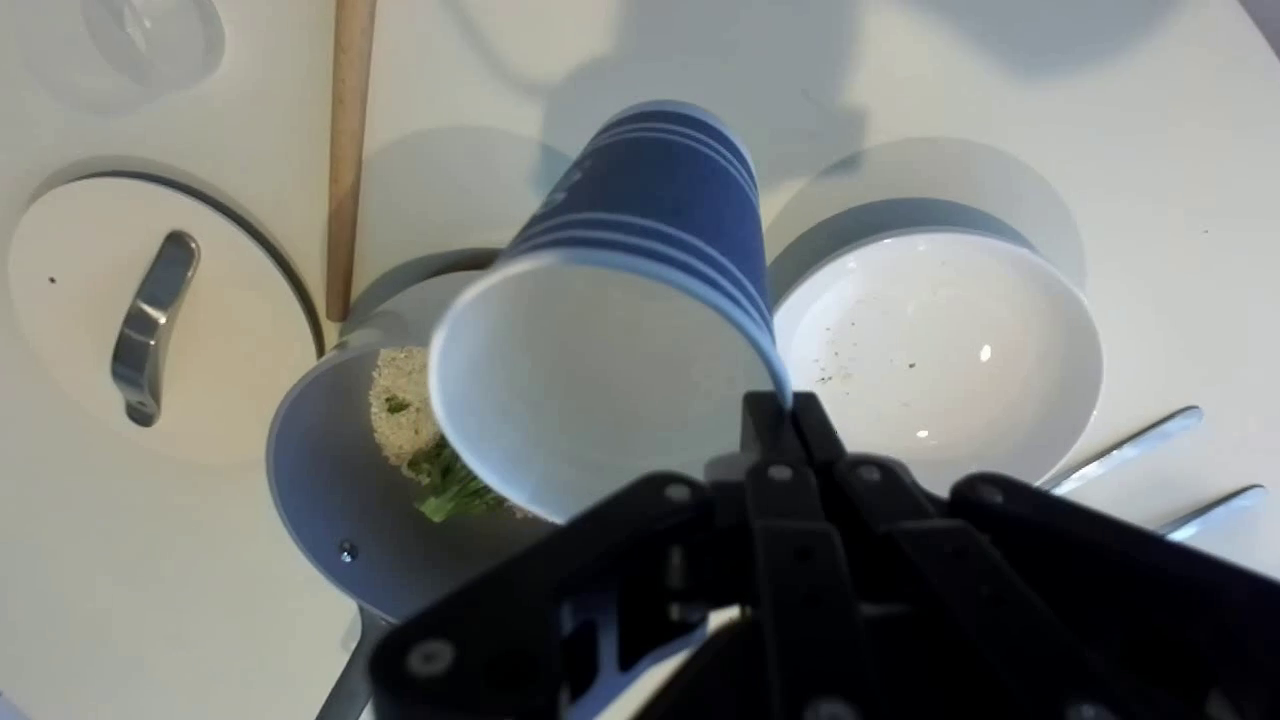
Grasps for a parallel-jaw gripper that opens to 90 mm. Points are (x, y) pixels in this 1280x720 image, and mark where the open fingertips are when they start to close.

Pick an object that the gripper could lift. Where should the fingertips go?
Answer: [[105, 312], [202, 360]]

